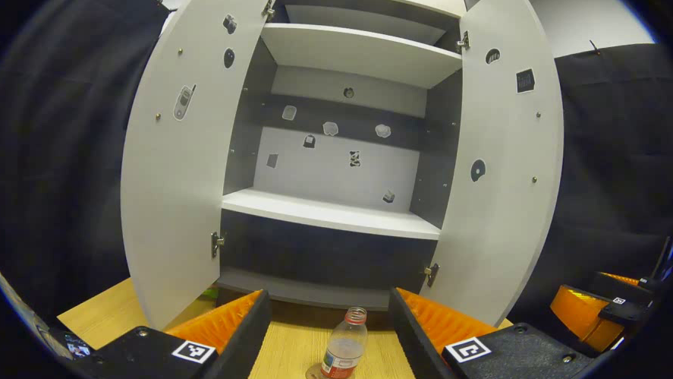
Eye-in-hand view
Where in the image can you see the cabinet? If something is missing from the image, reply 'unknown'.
x=349, y=130

